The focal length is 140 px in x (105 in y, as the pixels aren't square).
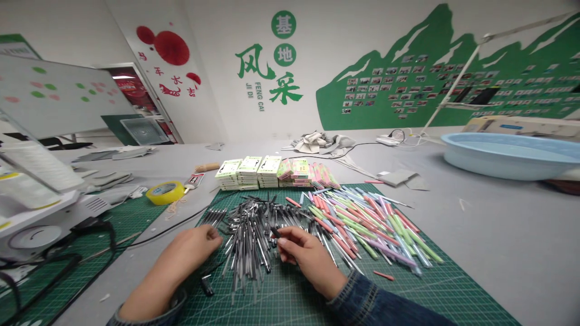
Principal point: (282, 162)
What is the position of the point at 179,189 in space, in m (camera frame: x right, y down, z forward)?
(-0.415, 0.146, 0.565)

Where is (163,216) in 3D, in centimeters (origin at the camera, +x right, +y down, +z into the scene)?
(-40.3, 24.3, 47.4)

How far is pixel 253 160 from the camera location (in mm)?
617

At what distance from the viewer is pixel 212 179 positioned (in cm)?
67.5

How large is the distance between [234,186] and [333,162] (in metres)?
0.508

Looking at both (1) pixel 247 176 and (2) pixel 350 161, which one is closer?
(1) pixel 247 176

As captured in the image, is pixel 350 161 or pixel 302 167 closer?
pixel 302 167

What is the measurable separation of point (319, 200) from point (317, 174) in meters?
0.143

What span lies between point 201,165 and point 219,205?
0.380 m

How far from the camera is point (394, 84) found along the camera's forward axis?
8.343ft

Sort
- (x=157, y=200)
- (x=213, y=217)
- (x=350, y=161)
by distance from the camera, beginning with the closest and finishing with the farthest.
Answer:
(x=213, y=217) → (x=157, y=200) → (x=350, y=161)

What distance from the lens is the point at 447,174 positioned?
59.1 cm

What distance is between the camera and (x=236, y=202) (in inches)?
19.95

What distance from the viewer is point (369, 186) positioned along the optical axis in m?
0.557

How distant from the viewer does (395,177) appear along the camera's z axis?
0.580m

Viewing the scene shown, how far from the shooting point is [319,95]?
8.965 ft

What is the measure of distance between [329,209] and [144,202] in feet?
2.306

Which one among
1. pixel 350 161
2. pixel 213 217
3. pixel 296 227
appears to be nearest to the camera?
pixel 296 227

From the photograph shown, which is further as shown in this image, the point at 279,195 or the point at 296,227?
the point at 279,195

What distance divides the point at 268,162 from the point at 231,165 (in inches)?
6.06

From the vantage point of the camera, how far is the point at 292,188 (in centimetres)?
56.9

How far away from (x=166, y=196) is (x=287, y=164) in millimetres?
488

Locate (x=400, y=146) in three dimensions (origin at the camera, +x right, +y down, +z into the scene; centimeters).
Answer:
(78.7, -14.0, 93.3)
